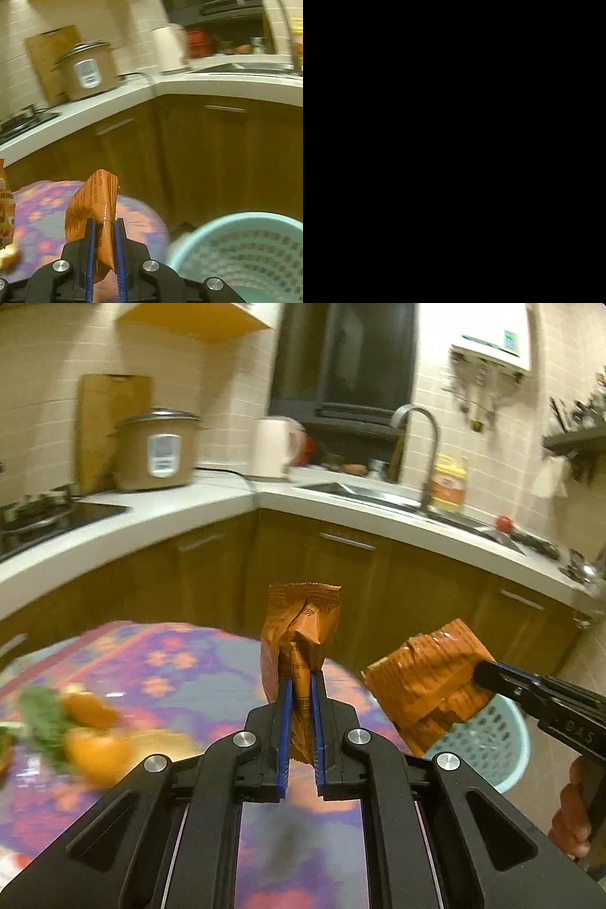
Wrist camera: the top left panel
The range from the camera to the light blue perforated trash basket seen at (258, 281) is 32.7 cm.
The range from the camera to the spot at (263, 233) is 30.7 cm.
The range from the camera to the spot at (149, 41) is 117.5 cm.
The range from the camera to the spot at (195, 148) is 80.2 cm.
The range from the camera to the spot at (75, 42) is 104.1 cm.
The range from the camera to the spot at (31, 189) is 43.3 cm.
